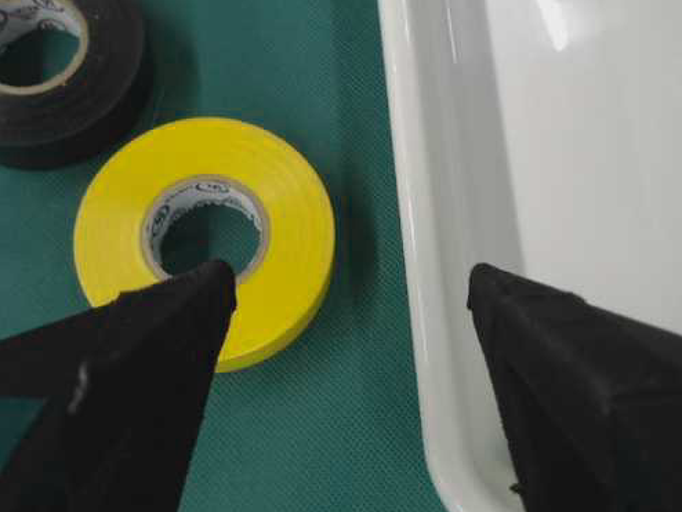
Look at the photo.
(1) The spot at pixel (x=430, y=262) is how far from the camera (cm)? A rough figure will do.
Solution: 23 centimetres.
(2) More than 20 centimetres between the camera and the spot at pixel (x=113, y=97)? Answer yes or no.
Solution: Yes.
(3) How far does the camera sit from the spot at pixel (x=98, y=450) (cm)? A rough figure will do.
Solution: 10 centimetres.
(4) What's the depth of the spot at pixel (x=199, y=211) in this frame (cm)? A rough figure will do.
Solution: 28 centimetres.
(5) Work out which of the spot at pixel (x=358, y=160) and the spot at pixel (x=594, y=363) is closer to the camera.
Solution: The spot at pixel (x=594, y=363).
(6) What is the direct line distance between the spot at pixel (x=358, y=160) and the spot at pixel (x=98, y=450) (cm)? A rough figure will do.
Solution: 20 centimetres.
(7) how far apart the spot at pixel (x=376, y=169) and the spot at pixel (x=113, y=97)
I need it in cm. A rough figure will do.
Solution: 8 centimetres.
(8) Taking depth into account, what's the distance between the spot at pixel (x=199, y=211) and the spot at pixel (x=430, y=262) (cm)? A rough figure will do.
Solution: 9 centimetres.
